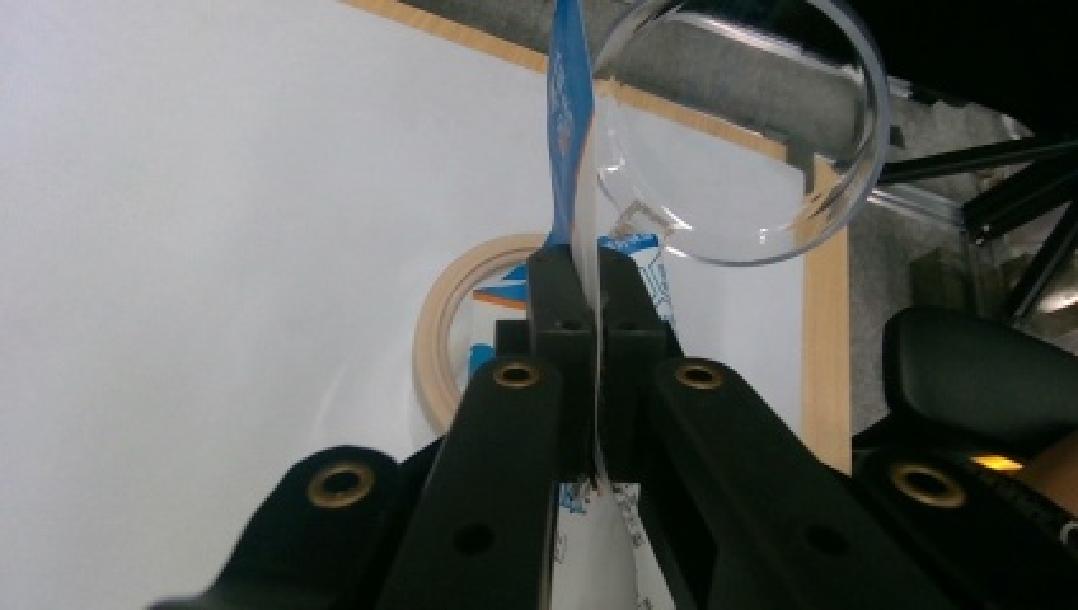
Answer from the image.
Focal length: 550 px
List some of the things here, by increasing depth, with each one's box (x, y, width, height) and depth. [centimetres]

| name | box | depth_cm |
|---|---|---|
| beige tape roll | [412, 234, 132, 201] | 15.5 |
| black chair | [854, 308, 224, 155] | 36.9 |

